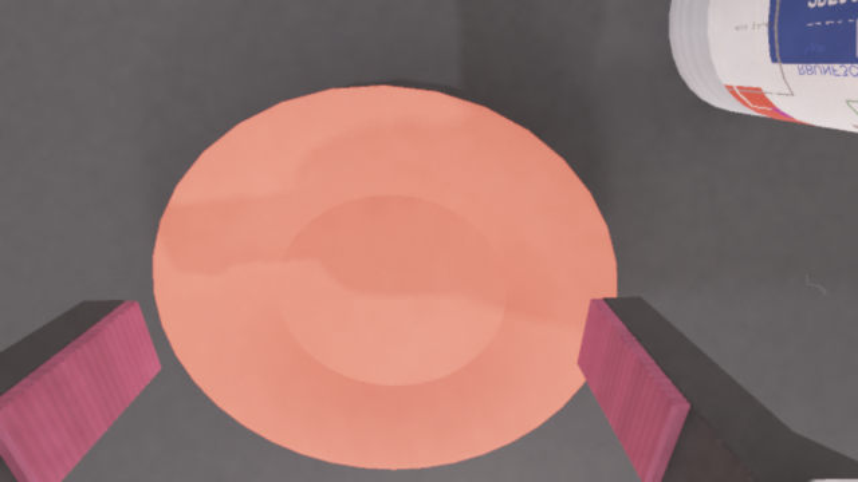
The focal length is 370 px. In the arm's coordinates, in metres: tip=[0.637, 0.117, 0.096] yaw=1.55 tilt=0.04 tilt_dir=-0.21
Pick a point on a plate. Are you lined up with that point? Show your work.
Plate: at (382, 276)
Spot straight below the gripper: (389, 233)
Gap right in the picture ≈ -0.003 m
Gap up in the picture ≈ -0.016 m
Picture right, in the arm's axes = (cos(yaw), sin(yaw)) = (cos(1.55), sin(1.55)) = (0.021, 1.000)
Picture up, in the arm's axes = (-sin(yaw), cos(yaw)) = (-1.000, 0.021)
Move = gap right × picture right + gap up × picture up = -0.003 × (0.021, 1.000) + (-0.016) × (-1.000, 0.021) = (0.016, -0.003) m
Goal = tip + move = (0.637, 0.117) + (0.016, -0.003) = (0.653, 0.114) m
Distance to move = √(0.016² + (-0.003)²) = 0.016 m
Lined up (within 0.02 m)? 0.016 < 0.02, so yes
